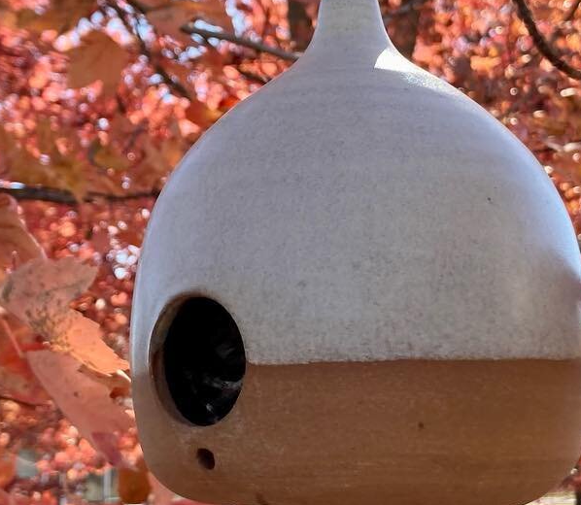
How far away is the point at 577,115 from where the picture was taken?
3464 millimetres

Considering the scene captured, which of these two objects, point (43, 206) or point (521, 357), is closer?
point (521, 357)

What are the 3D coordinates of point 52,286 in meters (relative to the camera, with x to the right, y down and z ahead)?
(-0.24, 0.04, 1.24)

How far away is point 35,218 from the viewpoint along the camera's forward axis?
193 inches

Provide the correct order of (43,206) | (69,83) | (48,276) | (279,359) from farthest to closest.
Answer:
(43,206) > (69,83) > (48,276) > (279,359)

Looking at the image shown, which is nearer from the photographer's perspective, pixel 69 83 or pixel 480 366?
pixel 480 366

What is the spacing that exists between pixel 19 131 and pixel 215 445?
3.74m

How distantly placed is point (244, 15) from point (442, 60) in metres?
1.05

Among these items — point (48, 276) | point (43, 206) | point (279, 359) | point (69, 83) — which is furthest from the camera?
point (43, 206)

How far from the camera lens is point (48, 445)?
6295 millimetres

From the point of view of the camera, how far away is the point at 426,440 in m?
1.02

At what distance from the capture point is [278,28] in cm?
565

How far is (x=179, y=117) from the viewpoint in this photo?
4510 mm

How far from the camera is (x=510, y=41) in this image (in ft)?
16.2

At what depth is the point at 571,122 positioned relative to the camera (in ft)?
11.2

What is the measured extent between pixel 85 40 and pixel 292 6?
303cm

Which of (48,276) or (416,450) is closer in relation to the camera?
(416,450)

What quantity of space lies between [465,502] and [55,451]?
18.9ft

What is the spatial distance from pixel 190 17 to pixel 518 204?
4.75ft

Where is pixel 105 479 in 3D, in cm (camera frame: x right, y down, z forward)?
(-179, 218, 1179)

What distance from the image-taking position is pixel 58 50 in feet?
12.2

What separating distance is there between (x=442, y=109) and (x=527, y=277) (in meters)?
0.18

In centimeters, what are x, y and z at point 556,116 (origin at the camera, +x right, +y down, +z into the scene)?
(82, -42, 375)
